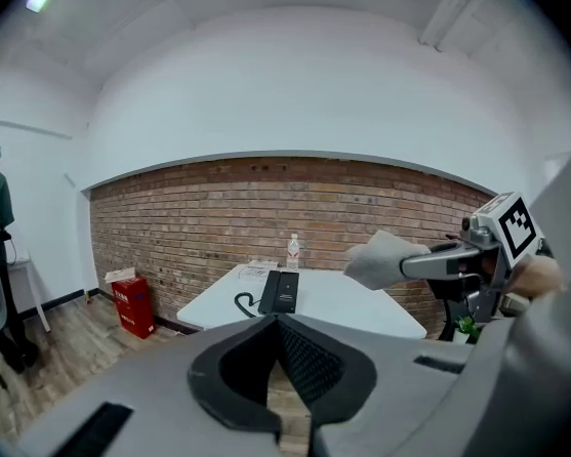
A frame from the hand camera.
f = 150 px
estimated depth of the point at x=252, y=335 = 7.5 cm
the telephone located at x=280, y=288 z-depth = 52.2 cm
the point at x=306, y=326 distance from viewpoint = 8.8 cm
